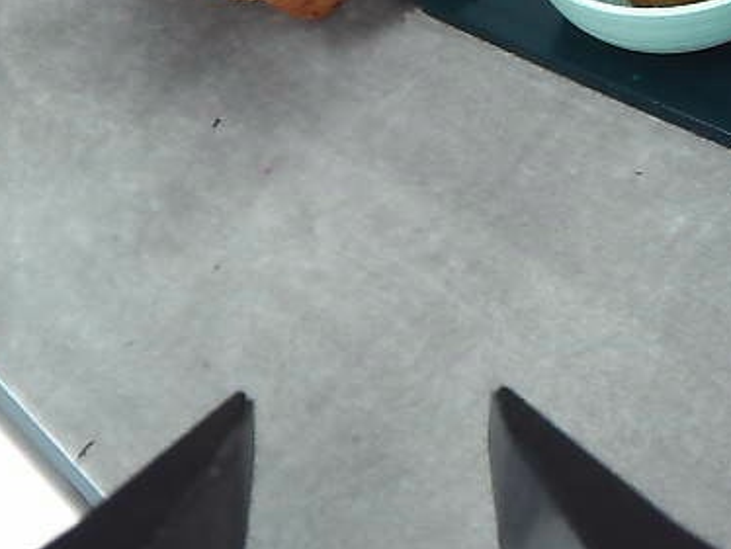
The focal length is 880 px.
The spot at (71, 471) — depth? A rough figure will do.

37 centimetres

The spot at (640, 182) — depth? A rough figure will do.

34 centimetres

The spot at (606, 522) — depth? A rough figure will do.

9 centimetres

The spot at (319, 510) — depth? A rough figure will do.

33 centimetres

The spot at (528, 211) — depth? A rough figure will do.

35 centimetres

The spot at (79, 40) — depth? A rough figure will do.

47 centimetres

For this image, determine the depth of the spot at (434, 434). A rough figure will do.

32 centimetres

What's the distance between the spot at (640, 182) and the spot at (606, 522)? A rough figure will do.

27 centimetres

